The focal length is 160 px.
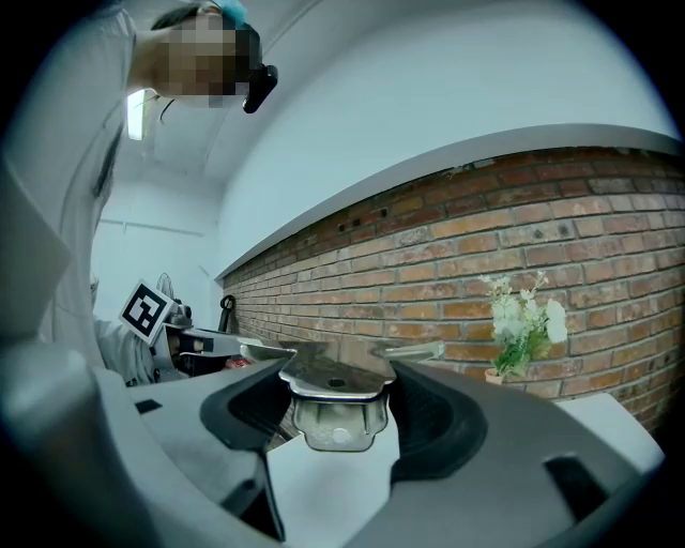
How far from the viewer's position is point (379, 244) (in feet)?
1.80

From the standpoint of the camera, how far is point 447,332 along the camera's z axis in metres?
0.39

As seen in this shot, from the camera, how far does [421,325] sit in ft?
1.44

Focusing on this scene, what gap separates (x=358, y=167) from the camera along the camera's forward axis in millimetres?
449

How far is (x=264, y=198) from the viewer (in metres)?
0.90

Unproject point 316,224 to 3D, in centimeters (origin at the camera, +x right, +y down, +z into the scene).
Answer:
(-12.9, -26.6, 77.6)

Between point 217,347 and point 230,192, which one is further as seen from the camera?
point 230,192

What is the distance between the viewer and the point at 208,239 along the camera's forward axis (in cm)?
200.6

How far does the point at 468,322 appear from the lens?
356mm

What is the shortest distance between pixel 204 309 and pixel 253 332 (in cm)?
132.5

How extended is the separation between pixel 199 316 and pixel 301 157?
236.6 cm

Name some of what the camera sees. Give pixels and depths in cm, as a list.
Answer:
- clip (333, 387): 6.5 cm

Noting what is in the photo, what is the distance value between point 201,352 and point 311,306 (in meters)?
0.59

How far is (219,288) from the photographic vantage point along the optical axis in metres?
2.04

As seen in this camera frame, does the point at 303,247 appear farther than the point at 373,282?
Yes

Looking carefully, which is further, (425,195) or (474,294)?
(425,195)

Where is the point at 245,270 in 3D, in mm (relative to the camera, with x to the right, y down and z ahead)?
(-923, -71, 1416)

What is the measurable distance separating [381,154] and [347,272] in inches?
16.58
